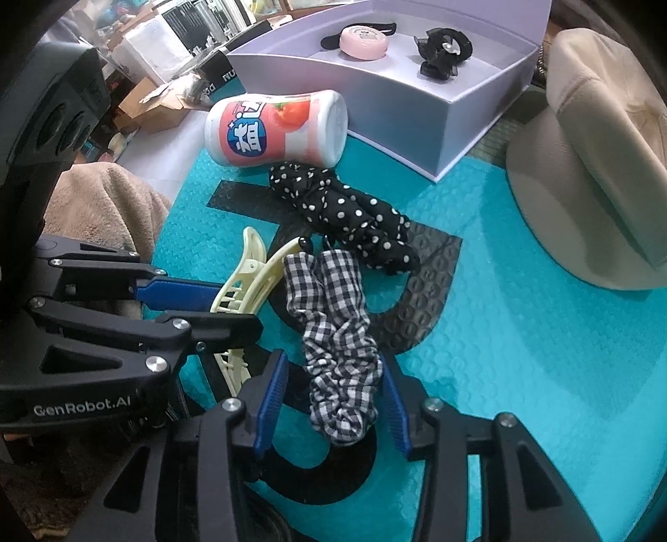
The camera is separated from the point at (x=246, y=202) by 16.1cm.
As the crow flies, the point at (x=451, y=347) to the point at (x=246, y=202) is 15.3cm.
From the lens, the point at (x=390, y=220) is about 11.8cm away.
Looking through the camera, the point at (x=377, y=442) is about 11.0cm away.
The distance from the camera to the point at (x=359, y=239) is 11.8cm.
